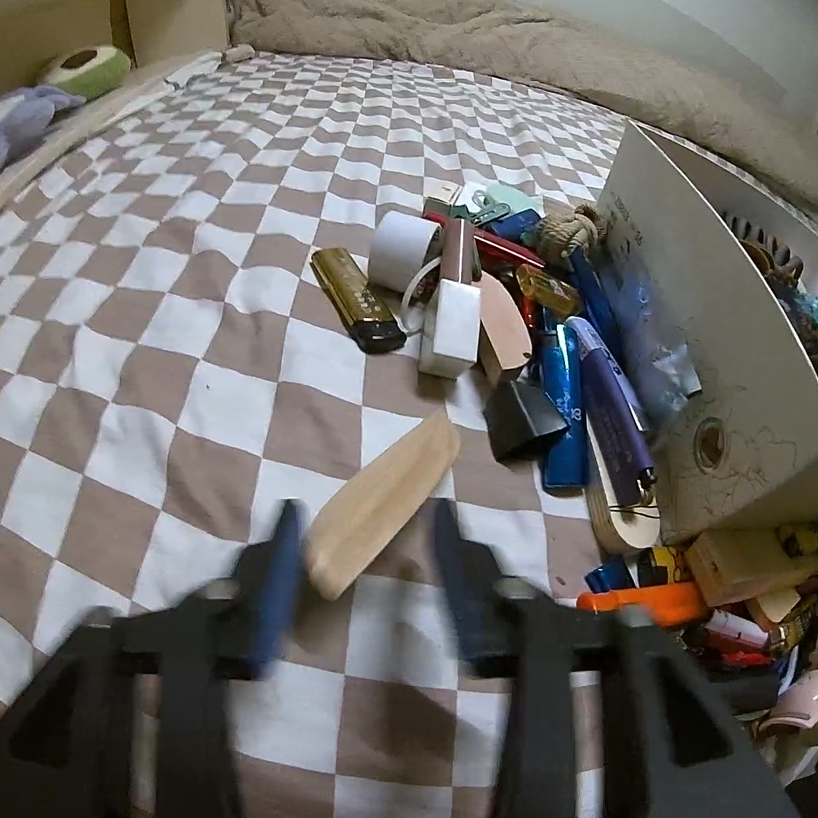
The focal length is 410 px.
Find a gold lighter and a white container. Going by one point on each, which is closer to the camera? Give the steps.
Gold lighter: pixel (361, 300), depth: about 21.1 cm
White container: pixel (701, 296), depth: about 14.4 cm
Compare the depths: 14.4 < 21.1
Closer to the camera: white container
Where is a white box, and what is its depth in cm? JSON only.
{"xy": [450, 329], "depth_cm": 17.9}
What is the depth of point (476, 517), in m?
0.158
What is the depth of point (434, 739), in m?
0.104
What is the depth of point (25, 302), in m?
0.196
